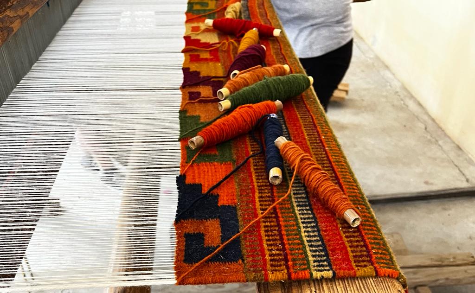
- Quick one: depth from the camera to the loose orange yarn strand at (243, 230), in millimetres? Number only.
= 935
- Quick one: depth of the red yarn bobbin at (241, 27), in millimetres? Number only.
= 1474
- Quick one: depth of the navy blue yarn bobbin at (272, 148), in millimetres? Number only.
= 1061
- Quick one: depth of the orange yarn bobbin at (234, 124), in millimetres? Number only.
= 1101
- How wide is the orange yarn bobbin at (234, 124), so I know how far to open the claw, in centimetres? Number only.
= 3.8
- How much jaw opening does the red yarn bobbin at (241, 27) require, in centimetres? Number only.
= 3.8
